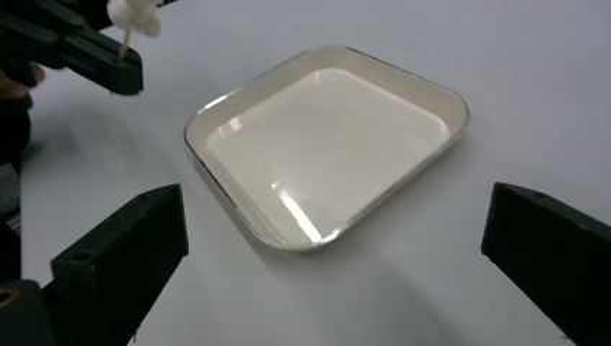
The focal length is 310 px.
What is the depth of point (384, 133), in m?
0.208
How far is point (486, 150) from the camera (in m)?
0.187
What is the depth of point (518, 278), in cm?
8.0
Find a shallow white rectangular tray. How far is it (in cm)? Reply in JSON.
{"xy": [309, 143], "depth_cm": 21.5}
